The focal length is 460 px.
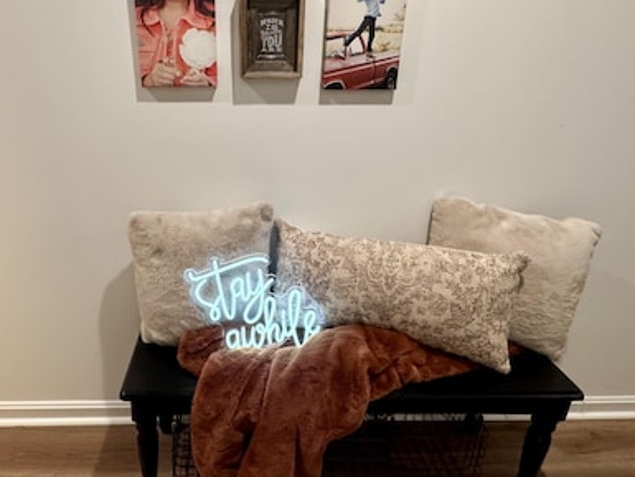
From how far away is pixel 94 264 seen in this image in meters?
1.45

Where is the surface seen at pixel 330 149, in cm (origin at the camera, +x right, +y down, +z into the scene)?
(3, -28, 144)

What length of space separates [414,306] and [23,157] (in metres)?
1.23

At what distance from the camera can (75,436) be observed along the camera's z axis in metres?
1.60

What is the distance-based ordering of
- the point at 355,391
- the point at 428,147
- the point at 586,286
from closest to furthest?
the point at 355,391 → the point at 428,147 → the point at 586,286

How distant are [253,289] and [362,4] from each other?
871 millimetres

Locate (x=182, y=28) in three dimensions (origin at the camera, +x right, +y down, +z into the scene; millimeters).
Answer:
(-380, -588, 1190)

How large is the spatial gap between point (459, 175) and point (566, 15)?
1.77 ft

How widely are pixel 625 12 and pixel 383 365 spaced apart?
123 cm

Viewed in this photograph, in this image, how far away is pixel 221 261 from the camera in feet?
4.32

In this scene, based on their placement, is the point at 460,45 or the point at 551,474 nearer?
the point at 460,45

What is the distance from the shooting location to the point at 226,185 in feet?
4.66

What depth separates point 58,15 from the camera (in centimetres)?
114

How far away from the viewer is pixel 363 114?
1.41 m

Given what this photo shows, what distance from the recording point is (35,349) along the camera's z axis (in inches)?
60.1

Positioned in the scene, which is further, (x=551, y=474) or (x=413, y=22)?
(x=551, y=474)

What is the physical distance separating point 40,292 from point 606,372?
2.06m

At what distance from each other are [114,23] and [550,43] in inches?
50.0

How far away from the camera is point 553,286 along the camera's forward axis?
4.81ft

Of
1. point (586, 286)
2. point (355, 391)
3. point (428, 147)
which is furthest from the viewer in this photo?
point (586, 286)

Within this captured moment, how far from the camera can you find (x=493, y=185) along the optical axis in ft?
5.17

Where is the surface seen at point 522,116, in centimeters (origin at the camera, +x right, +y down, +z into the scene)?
(62, -39, 150)
